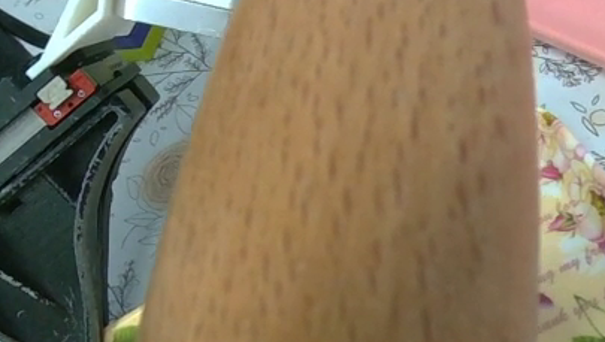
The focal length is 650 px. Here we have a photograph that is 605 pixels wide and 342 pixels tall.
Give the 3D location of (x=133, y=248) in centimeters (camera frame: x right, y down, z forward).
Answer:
(-7.8, 3.6, 30.2)

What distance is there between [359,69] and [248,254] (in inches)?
0.76

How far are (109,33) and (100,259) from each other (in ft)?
0.281

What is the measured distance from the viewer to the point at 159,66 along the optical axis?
1.208 ft

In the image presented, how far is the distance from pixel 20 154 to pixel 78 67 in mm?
33

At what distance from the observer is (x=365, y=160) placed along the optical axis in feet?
0.180

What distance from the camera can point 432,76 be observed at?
59mm

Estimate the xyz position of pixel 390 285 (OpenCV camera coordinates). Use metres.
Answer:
(0.007, 0.009, 0.051)

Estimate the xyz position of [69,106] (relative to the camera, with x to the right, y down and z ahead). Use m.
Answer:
(-0.072, -0.019, 0.206)

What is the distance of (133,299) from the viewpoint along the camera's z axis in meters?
0.286

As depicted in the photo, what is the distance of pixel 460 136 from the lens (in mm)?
57

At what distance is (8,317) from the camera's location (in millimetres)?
244

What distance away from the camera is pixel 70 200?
0.228 m

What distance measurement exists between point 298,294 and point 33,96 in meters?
0.175

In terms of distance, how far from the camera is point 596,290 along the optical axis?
0.667 feet

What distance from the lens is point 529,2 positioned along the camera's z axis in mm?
278

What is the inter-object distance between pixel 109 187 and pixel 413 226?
217 mm
